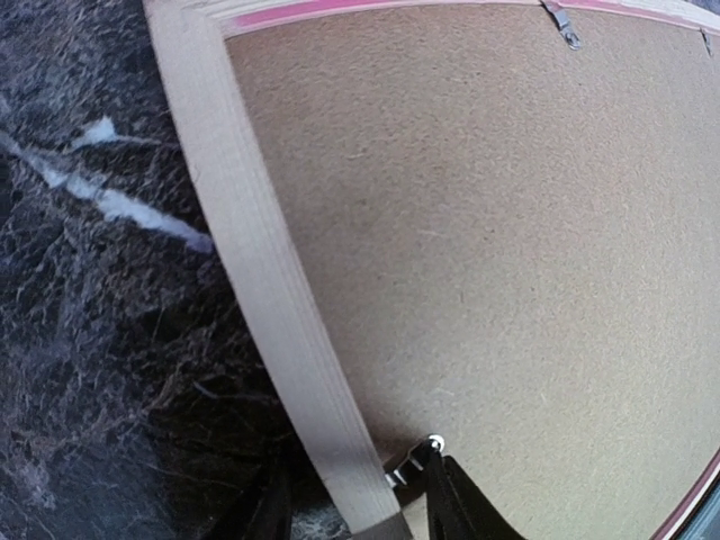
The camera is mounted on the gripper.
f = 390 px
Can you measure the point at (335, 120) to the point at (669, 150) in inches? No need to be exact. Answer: 6 in
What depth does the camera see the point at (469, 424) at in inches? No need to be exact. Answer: 4 in
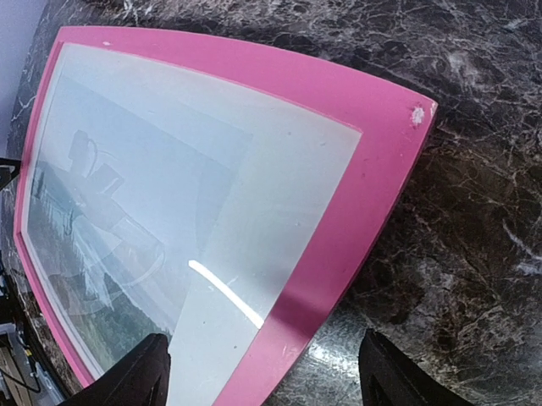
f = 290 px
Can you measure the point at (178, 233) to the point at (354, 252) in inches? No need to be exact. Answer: 4 in
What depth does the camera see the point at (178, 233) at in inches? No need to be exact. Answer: 6 in
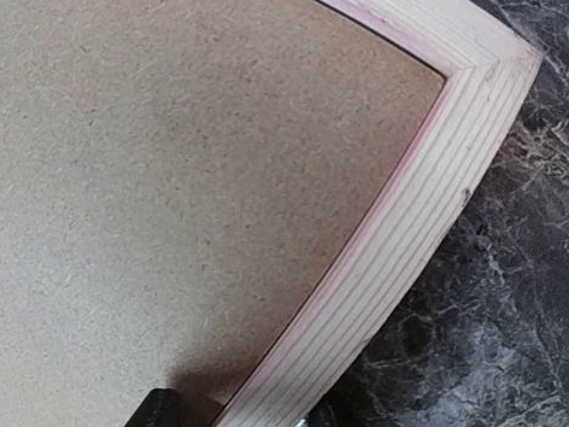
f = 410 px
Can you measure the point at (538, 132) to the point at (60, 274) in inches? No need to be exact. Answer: 5 in
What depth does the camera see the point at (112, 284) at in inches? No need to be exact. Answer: 4 in
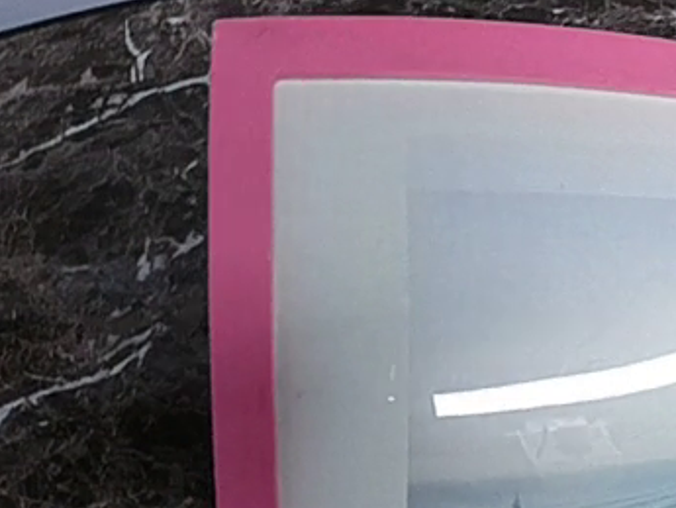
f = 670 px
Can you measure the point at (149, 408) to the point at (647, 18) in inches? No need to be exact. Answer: 19 in
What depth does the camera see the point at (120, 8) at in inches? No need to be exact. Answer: 19 in
